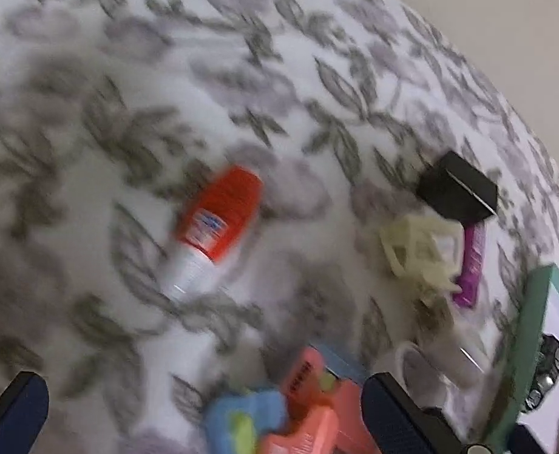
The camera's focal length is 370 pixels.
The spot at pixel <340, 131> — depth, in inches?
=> 9.9
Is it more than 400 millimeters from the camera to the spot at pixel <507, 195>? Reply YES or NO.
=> NO.
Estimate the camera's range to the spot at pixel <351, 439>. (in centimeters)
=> 16.4
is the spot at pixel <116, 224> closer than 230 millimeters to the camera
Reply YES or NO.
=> YES.
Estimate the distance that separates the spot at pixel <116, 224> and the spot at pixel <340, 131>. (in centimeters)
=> 16.0
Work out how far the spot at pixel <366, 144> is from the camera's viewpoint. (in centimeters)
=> 25.9
